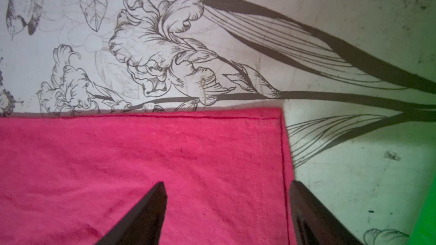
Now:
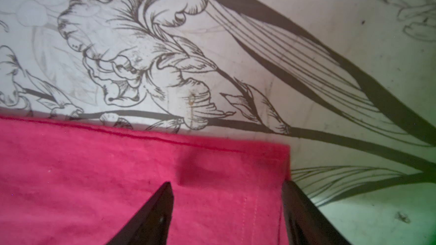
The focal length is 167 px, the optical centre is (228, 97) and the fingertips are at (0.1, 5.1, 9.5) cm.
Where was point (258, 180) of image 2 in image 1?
[260, 138]
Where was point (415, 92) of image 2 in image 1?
[381, 44]
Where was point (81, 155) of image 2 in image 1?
[133, 136]
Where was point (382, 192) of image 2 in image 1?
[369, 135]
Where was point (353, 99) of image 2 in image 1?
[327, 60]
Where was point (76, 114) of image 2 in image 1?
[127, 107]
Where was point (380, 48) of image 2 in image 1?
[343, 14]
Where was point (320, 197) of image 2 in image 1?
[315, 146]
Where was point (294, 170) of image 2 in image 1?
[289, 126]
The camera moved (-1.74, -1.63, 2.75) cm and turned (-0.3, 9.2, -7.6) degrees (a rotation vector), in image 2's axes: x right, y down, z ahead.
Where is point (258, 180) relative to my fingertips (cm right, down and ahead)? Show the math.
Same point in image 1: (260, 138)
Lens distortion: small
Without the rotation = (260, 138) rotated by (0.3, -9.2, 7.6) degrees = (227, 139)
Parallax in y = 139 - 180 = -41 px
Pixels from centre = 139 - 97 = 42 px
Depth = (focal length · move down - pixels from centre · move ahead) / parallax = (167 · (-1.63) - 42 · 2.75) / (-41) = (-272.21 - 115.5) / (-41) = -387.71 / (-41) = 9.5 cm
Right of the camera ≈ 1.7 cm
Down from the camera ≈ 4.4 cm
Offset = (right, down, depth) - fingertips = (1.7, 4.4, 9.5) - (0.1, 5.1, 9.5) = (1.6, -0.7, 0.0) cm
Between the fingers? yes
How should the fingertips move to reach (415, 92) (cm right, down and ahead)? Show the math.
Same point in image 1: (381, 44)
Lens distortion: small
Without the rotation = (381, 44) rotated by (0.3, -9.2, 7.6) degrees = (343, 66)
Parallax in x = 343 - 415 = -72 px
Pixels from centre = 343 - 228 = 115 px
Depth = (focal length · move right - pixels from centre · move ahead) / parallax = (167 · (-1.74) - 115 · 2.75) / (-72) = (-290.58 - 316.25) / (-72) = -606.83 / (-72) = 8.4 cm
Right of the camera = (x - centre x) · depth / focal length = (415 - 228) · 8.4 / 167 = 9.4 cm
Down from the camera = (y - centre y) · depth / focal length = (92 - 97) · 8.4 / 167 = -0.3 cm
Offset = (right, down, depth) - fingertips = (9.4, -0.3, 8.4) - (0.1, 5.1, 9.5) = (9.3, -5.4, -1.1) cm
Between the fingers? no
